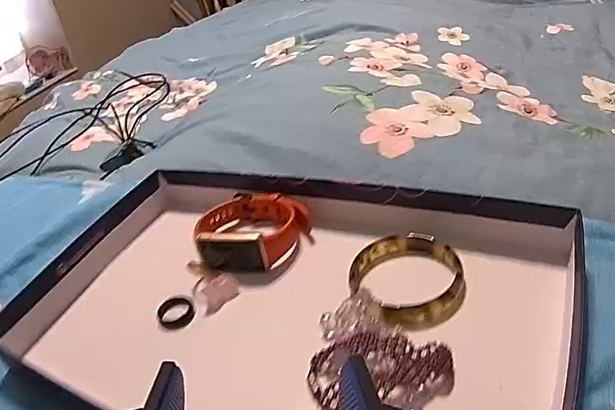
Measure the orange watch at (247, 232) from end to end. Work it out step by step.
Real size: about 7.0 cm
Opposite edges: (194, 232), (301, 232)
Size in pixels = 301 - 194 = 107 px
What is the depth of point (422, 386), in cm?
19.7
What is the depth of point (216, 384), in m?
0.23
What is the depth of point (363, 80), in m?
0.60
